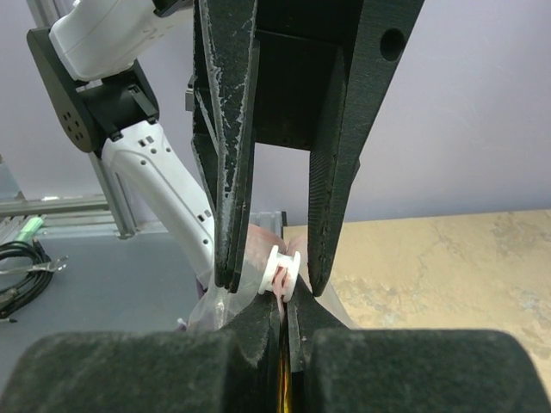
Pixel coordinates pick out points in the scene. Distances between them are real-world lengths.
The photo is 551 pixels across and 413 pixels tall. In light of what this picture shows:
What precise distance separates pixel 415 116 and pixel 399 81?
70 millimetres

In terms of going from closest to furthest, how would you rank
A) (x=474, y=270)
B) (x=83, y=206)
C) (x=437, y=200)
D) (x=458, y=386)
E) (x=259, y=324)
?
(x=458, y=386) < (x=259, y=324) < (x=474, y=270) < (x=437, y=200) < (x=83, y=206)

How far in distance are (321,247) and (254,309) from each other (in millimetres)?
30

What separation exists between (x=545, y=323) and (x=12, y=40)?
0.949 m

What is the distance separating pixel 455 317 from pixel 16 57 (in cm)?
83.9

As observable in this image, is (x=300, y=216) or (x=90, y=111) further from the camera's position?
(x=300, y=216)

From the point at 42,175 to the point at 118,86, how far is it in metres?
0.528

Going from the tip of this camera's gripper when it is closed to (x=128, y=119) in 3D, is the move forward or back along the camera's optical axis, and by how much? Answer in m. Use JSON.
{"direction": "forward", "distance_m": 0.267}

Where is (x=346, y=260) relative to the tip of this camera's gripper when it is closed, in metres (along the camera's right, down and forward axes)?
(0.117, 0.063, 0.478)

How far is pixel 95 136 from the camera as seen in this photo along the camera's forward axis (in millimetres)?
401

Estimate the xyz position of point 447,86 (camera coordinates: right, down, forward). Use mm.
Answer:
(282, -197, 602)

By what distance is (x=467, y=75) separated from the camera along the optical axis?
59.0 cm

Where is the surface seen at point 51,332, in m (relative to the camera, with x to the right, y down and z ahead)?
(-0.329, 0.186, 0.555)

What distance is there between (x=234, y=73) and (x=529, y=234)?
707 mm

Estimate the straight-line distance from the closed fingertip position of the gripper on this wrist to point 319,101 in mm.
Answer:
72

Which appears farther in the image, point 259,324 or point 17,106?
point 17,106

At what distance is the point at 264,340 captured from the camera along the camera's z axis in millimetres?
74

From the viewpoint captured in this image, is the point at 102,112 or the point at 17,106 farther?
the point at 17,106

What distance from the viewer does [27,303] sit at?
23.86 inches

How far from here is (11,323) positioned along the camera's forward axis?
22.67 inches

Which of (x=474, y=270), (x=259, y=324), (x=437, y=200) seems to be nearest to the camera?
(x=259, y=324)

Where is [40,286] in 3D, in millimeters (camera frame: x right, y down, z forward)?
(-387, 131, 623)

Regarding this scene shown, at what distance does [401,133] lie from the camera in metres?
0.648

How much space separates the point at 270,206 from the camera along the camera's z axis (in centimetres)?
74.3

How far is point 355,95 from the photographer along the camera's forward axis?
0.376ft

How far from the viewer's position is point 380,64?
0.114m

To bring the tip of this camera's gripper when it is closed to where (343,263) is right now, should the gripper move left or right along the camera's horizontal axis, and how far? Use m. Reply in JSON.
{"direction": "right", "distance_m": 0.112}
